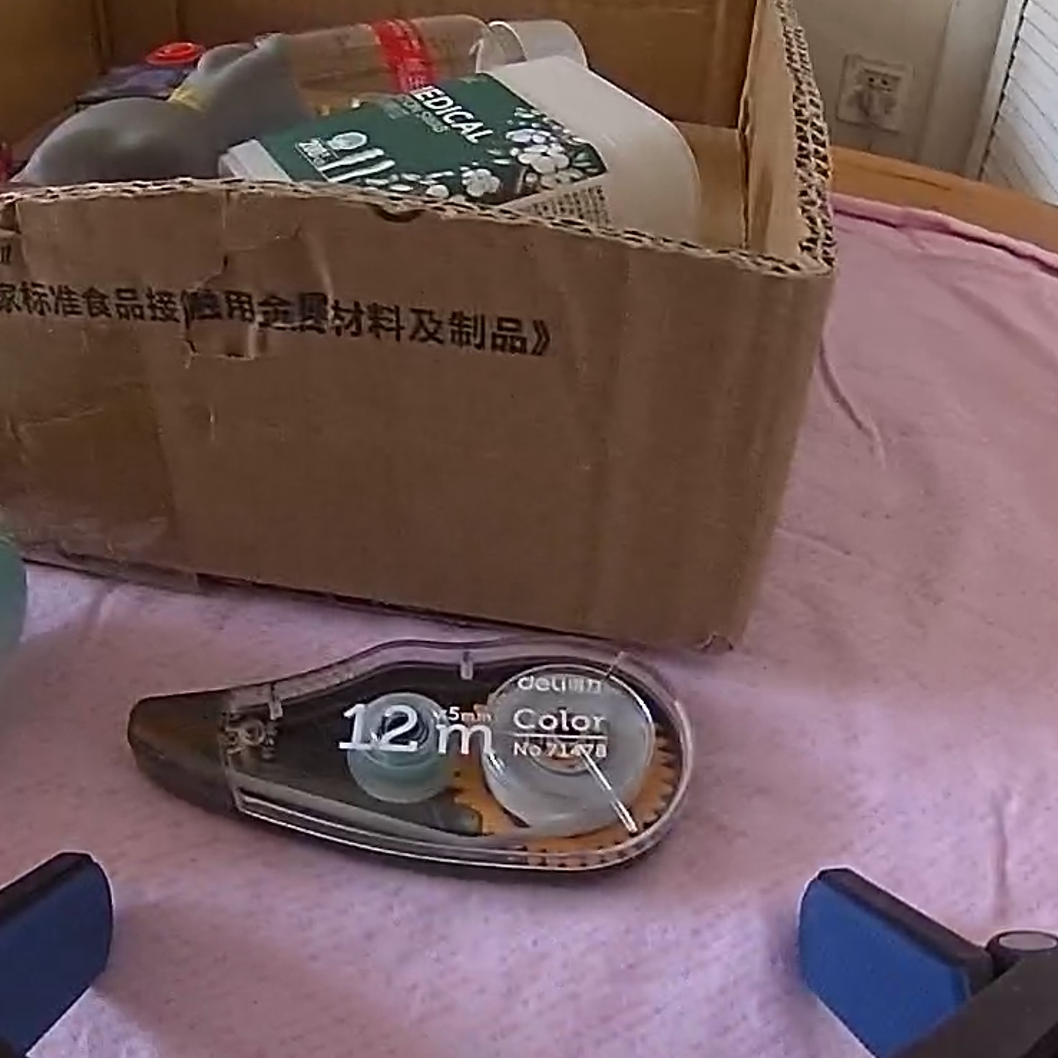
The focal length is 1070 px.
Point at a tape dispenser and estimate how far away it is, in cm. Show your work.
Position in the image: (425, 754)
Opposite edges: (136, 759), (691, 759)
Span in pixels = 691 - 136 = 555 px
Physical span ≈ 8.5 cm
Distance from the camera = focal length · physical span / span in pixels = 1070 · 8.5 / 555 = 16.4 cm
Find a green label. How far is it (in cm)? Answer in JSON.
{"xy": [482, 151], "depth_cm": 19.1}
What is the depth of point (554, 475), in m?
0.154
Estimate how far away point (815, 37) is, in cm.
106.5
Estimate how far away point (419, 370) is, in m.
0.146
